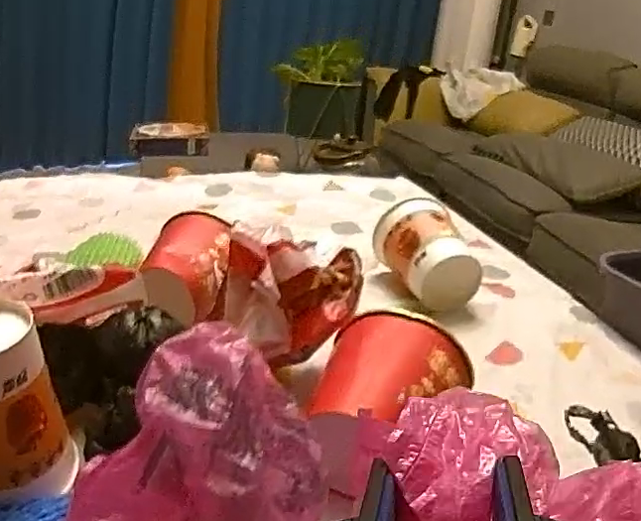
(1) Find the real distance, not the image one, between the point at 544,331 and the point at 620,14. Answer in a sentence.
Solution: distance from the point at 544,331 to the point at 620,14 is roughly 2.72 m
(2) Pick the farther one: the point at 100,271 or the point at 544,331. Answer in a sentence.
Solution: Between the point at 100,271 and the point at 544,331, the object deeper in the scene is the point at 544,331.
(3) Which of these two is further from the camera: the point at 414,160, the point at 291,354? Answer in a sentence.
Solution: Between the point at 414,160 and the point at 291,354, the one lying at greater depth is the point at 414,160.
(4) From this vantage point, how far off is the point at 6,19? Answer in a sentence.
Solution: From the lens, the point at 6,19 is about 2.69 m away.
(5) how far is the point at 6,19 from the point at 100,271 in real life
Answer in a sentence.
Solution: distance from the point at 100,271 to the point at 6,19 is roughly 3.15 m
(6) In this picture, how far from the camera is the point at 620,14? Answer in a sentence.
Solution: The range from the camera to the point at 620,14 is 2.50 m.
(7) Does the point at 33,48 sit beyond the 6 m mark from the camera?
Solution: No
